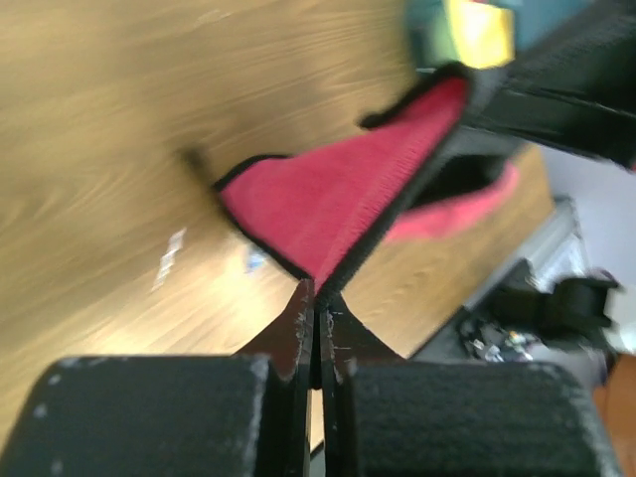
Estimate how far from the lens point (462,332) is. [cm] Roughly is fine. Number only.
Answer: 50
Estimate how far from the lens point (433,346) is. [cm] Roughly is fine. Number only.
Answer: 47
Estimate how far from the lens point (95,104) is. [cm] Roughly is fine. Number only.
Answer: 27
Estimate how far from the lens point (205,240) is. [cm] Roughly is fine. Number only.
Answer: 31
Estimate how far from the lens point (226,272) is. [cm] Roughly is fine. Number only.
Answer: 32
